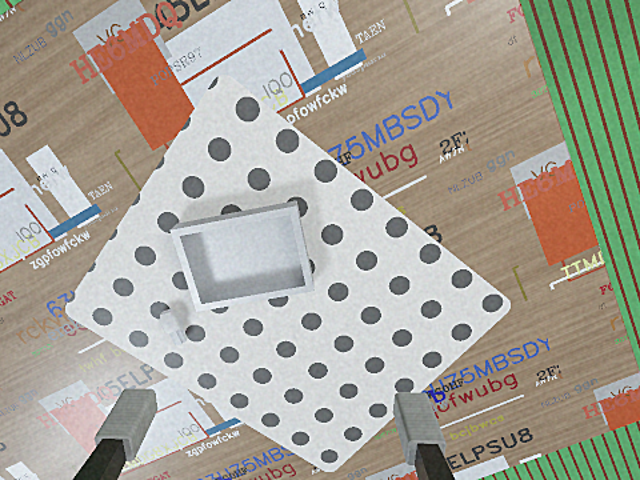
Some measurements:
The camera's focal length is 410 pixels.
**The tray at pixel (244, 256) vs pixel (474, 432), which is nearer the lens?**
the tray at pixel (244, 256)

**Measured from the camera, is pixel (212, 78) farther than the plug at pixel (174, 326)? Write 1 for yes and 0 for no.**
0

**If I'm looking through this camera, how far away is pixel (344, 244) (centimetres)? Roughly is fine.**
37cm

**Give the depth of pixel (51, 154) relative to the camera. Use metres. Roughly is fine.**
0.33m

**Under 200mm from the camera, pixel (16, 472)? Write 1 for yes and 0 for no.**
0

